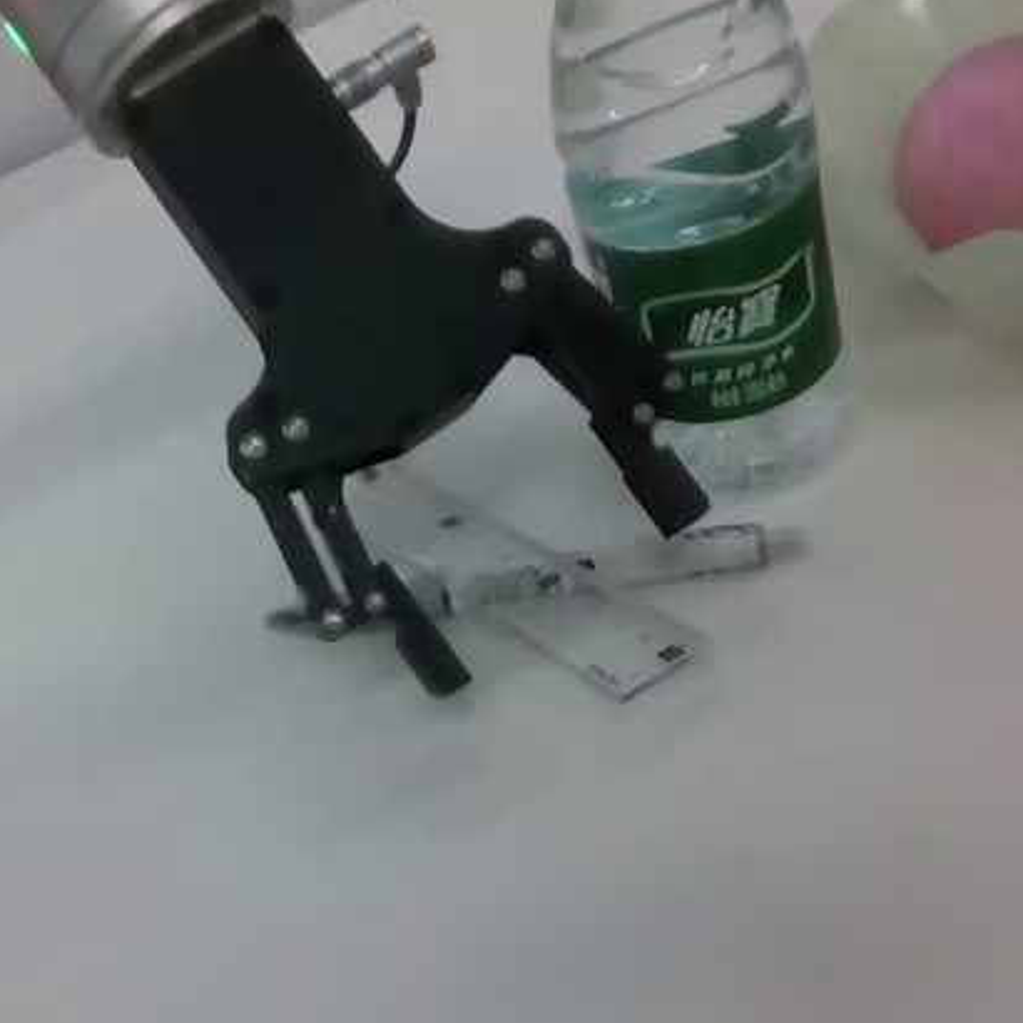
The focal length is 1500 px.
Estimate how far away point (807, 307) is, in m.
0.380
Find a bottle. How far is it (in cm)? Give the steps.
Location: (683, 105)
Opposite edges: (587, 248), (822, 218)
Size in the image = √((822 − 587)² + (248 − 218)²) = 237 px
True size ≈ 5.6 cm
Distance from the camera = focal length × true size / size in the image = 1500 × 5.6 / 237 = 35.4 cm
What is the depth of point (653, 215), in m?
0.362
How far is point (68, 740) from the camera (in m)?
0.434
